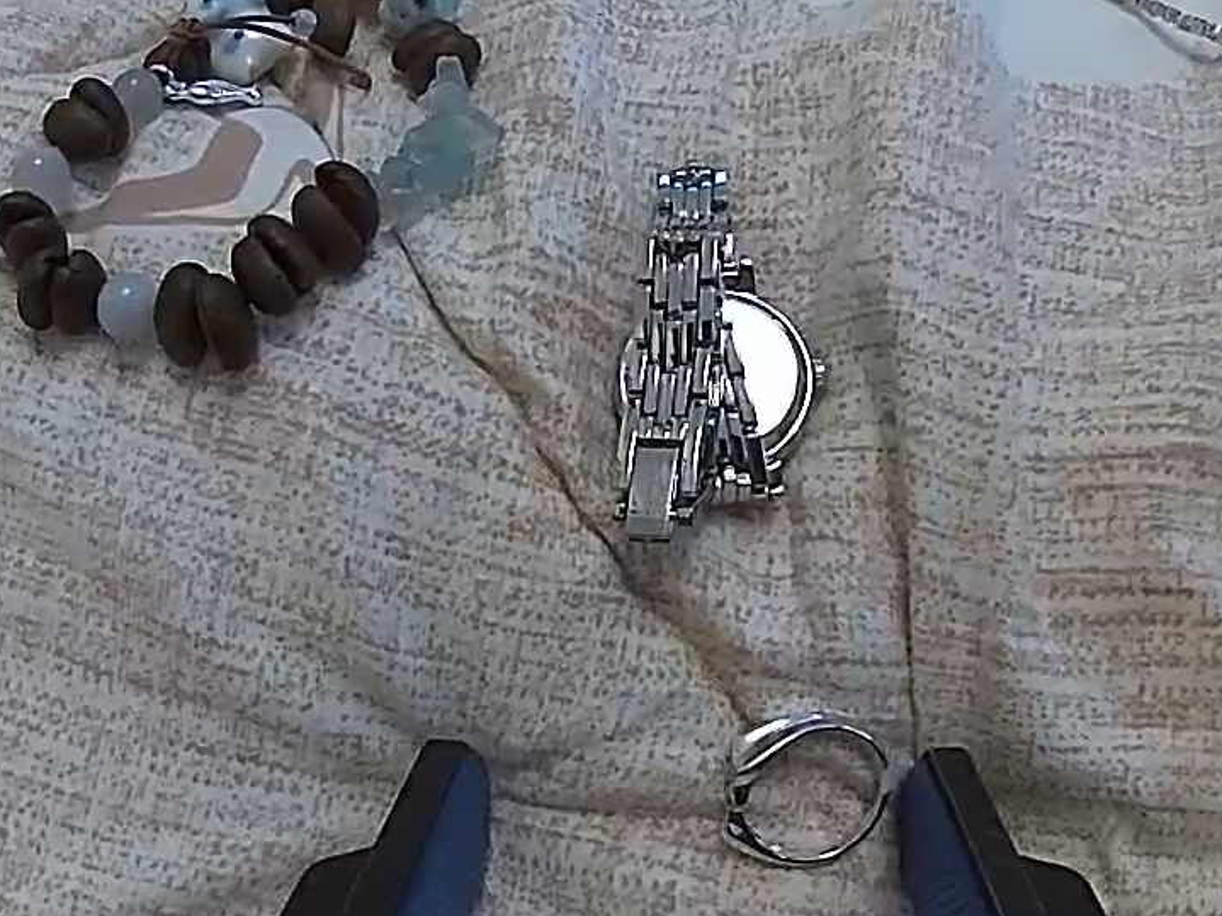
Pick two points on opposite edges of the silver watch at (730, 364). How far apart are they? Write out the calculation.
Physical size ≈ 2.1 cm
Edges: (625, 344), (819, 381)
Size in pixels = √((819 - 625)² + (381 - 344)²) = 197 px
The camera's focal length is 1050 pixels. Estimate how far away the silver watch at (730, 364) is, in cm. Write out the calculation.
Distance from the camera = focal length · physical size / size in pixels = 1050 · 2.1 / 197 = 11.2 cm
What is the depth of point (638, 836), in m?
0.10
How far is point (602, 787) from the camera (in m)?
0.10
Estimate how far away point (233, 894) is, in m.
0.09
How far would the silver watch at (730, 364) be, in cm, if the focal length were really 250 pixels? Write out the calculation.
Distance from the camera = focal length · physical size / size in pixels = 250 · 2.1 / 197 = 2.7 cm
